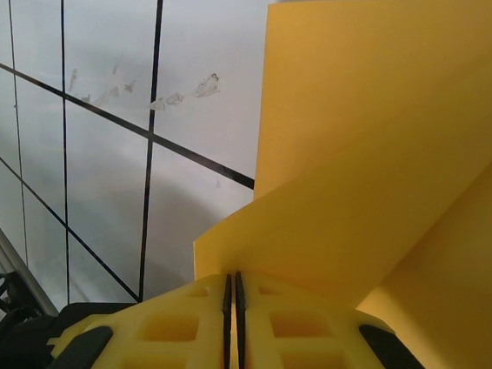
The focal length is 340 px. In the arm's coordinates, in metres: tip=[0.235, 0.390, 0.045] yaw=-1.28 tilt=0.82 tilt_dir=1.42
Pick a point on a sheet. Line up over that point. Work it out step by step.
Sheet: at (366, 125)
Going straight down, the gripper lands at: (299, 254)
Gap right in the image ≈ 0.022 m
Gap up in the image ≈ 0.043 m
Image right, in the arm's axes = (cos(yaw), sin(yaw)) = (cos(-1.28), sin(-1.28)) = (0.287, -0.958)
Image up, in the arm's axes = (-sin(yaw), cos(yaw)) = (0.958, 0.287)
Move = gap right × image right + gap up × image up = 0.022 × (0.287, -0.958) + 0.043 × (0.958, 0.287) = (0.048, -0.009) m
Goal = tip + move = (0.235, 0.390) + (0.048, -0.009) = (0.283, 0.381) m
Distance to move = √(0.048² + (-0.009)²) = 0.049 m
Lined up to begin with (within 0.02 m)? 0.049 ≥ 0.02, so no
